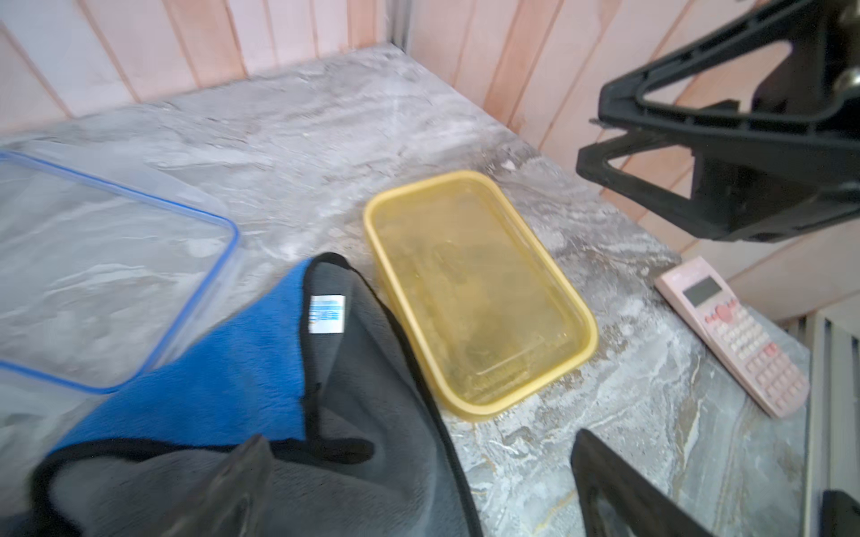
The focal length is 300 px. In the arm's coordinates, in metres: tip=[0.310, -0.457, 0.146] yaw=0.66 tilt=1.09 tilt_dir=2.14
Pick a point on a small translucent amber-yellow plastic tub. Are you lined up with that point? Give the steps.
Small translucent amber-yellow plastic tub: pixel (475, 287)
Spot straight below the gripper: (390, 472)
Offset right in the image ≈ 0.074 m
Offset up in the image ≈ 0.145 m
Image right, in the arm's axes = (cos(yaw), sin(yaw)) = (cos(0.66), sin(0.66)) = (0.790, 0.613)
Image up, in the arm's axes = (-sin(yaw), cos(yaw)) = (-0.613, 0.790)
Move = offset right × image right + offset up × image up = 0.074 × (0.790, 0.613) + 0.145 × (-0.613, 0.790) = (-0.030, 0.160) m
Target = tip + move = (0.310, -0.457) + (-0.030, 0.160) = (0.280, -0.297) m
Length of the move = √((-0.030)² + 0.160²) = 0.163 m
Lined up (within 0.02 m)? 0.163 ≥ 0.02, so no
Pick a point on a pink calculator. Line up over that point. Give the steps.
Pink calculator: pixel (735, 335)
Spot straight below the gripper: (390, 472)
Offset right in the image ≈ 0.345 m
Offset up in the image ≈ 0.116 m
Image right, in the arm's axes = (cos(yaw), sin(yaw)) = (cos(0.66), sin(0.66)) = (0.790, 0.613)
Image up, in the arm's axes = (-sin(yaw), cos(yaw)) = (-0.613, 0.790)
Move = offset right × image right + offset up × image up = 0.345 × (0.790, 0.613) + 0.116 × (-0.613, 0.790) = (0.201, 0.303) m
Target = tip + move = (0.310, -0.457) + (0.201, 0.303) = (0.511, -0.154) m
Length of the move = √(0.201² + 0.303²) = 0.364 m
Lined up before the move (within 0.02 m)? 0.364 ≥ 0.02, so no
